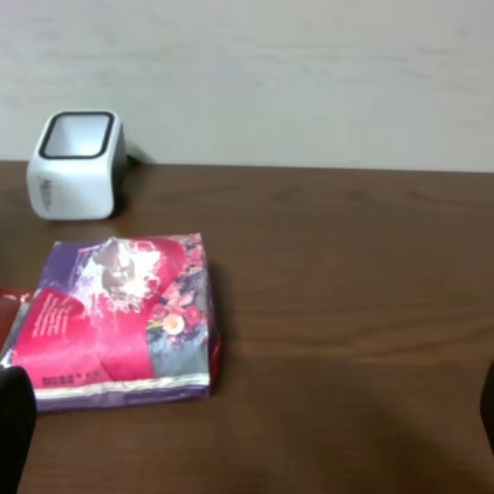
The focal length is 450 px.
Q: How far do I shift left or right to line up with the white box-shaped barcode scanner located at (x=77, y=166)? [metres] Roughly is fine. Just the number. Use signs: + is right.
A: -0.18
Q: In gripper-forward terms, how far away is the white box-shaped barcode scanner located at (x=77, y=166) from the tips? [metres] Roughly is fine. Just the number.
A: 0.37
